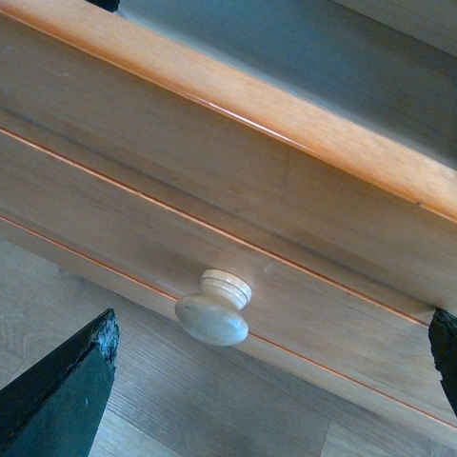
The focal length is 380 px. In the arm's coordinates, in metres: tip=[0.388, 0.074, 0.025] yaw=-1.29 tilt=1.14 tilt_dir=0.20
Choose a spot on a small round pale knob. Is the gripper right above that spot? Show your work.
Small round pale knob: pixel (209, 316)
Spot straight below the gripper: (256, 331)
Error right in the picture ≈ -0.014 m
Error up in the picture ≈ 0.002 m
Picture right, in the arm's axes = (cos(yaw), sin(yaw)) = (cos(-1.29), sin(-1.29)) = (0.277, -0.961)
Picture up, in the arm's axes = (-sin(yaw), cos(yaw)) = (0.961, 0.277)
Move = error right × picture right + error up × picture up = -0.014 × (0.277, -0.961) + 0.002 × (0.961, 0.277) = (-0.002, 0.014) m
Target = tip + move = (0.388, 0.074) + (-0.002, 0.014) = (0.386, 0.088) m
Length of the move = √((-0.002)² + 0.014²) = 0.014 m
Lined up (within 0.02 m)? 0.014 < 0.02, so yes
